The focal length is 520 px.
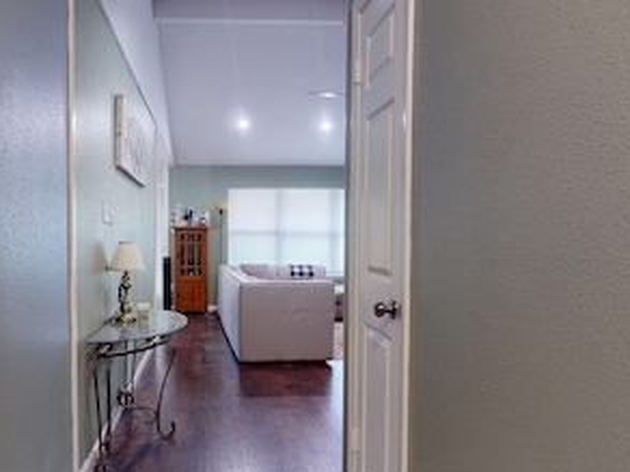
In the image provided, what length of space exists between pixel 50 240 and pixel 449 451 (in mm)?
1483

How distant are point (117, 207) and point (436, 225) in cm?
238

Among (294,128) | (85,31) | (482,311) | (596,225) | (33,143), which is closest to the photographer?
(596,225)

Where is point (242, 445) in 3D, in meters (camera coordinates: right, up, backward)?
(-0.42, -1.16, -2.78)

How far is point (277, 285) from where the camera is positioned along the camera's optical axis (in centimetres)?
471

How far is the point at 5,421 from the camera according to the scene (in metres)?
1.34

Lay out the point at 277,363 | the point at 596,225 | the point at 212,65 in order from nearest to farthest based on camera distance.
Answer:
the point at 596,225 → the point at 277,363 → the point at 212,65

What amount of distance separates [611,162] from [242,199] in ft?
26.1

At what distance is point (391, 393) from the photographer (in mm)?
1726

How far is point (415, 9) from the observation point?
1.57 m

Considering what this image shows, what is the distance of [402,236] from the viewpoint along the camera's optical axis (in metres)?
1.65

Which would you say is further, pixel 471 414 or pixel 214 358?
pixel 214 358

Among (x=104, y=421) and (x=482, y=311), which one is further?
(x=104, y=421)

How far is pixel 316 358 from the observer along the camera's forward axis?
189 inches

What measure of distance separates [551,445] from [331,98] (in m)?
6.33

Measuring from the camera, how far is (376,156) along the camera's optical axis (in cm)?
193

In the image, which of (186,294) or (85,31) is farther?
(186,294)

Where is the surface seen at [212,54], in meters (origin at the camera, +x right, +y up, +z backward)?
(-1.25, 2.11, -5.95)

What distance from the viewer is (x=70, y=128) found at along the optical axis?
200 centimetres

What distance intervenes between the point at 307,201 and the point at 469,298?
7642 mm

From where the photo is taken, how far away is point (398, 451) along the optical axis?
1661mm

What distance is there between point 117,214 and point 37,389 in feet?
5.73

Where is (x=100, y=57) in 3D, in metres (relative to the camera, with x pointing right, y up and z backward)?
(-1.19, 0.98, -2.67)
